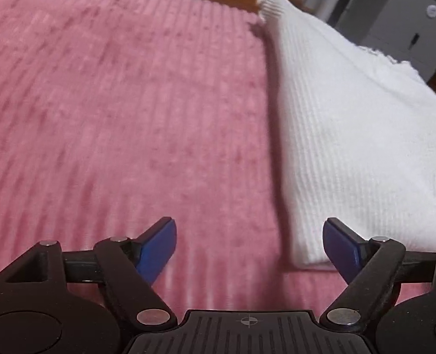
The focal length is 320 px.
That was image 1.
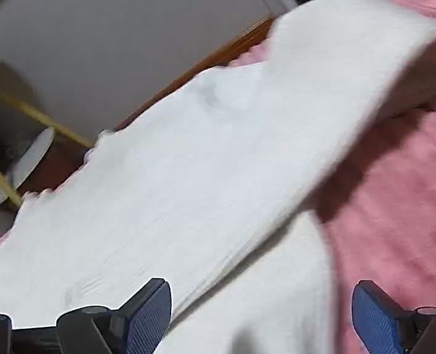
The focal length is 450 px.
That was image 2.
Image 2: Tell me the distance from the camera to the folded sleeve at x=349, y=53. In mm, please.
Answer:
208
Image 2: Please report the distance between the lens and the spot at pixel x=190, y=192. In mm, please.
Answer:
276
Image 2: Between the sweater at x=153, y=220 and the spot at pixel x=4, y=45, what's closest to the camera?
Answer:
sweater at x=153, y=220
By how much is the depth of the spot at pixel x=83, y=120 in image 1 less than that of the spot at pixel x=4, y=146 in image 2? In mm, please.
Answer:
1606
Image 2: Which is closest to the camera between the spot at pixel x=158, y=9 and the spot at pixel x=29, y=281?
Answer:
spot at pixel x=29, y=281
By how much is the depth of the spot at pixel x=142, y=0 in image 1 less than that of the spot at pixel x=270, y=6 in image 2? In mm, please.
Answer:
1288
